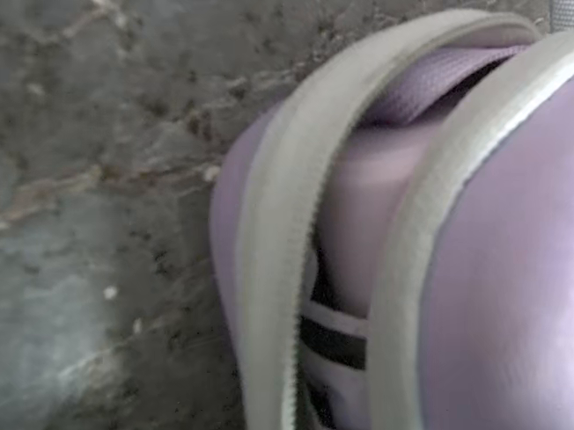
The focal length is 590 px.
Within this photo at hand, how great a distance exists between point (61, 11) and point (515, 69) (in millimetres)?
54

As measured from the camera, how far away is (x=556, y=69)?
72mm

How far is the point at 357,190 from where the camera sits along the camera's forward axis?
0.073 m

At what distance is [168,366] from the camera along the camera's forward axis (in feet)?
0.292

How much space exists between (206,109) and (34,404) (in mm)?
39

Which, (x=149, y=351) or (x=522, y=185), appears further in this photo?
(x=149, y=351)

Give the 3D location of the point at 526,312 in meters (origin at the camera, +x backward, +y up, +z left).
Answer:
(-0.064, -0.011, -0.027)

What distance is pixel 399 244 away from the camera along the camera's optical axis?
0.224 feet

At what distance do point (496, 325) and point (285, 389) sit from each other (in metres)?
0.028

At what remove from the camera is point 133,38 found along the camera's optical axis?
0.078m

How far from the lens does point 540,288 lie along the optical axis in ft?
0.207

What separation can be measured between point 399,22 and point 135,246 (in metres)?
0.056

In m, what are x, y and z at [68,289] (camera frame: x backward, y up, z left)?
(-0.080, -0.008, 0.024)

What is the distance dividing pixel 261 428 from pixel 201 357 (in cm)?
1.6

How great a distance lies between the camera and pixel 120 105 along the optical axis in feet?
0.257

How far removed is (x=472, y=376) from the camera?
2.62 inches

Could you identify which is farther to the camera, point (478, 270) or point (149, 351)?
point (149, 351)

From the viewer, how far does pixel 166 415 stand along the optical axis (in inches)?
3.55

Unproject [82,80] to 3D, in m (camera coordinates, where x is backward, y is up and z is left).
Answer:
(-0.076, 0.015, 0.022)

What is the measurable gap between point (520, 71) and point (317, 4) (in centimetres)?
3.5
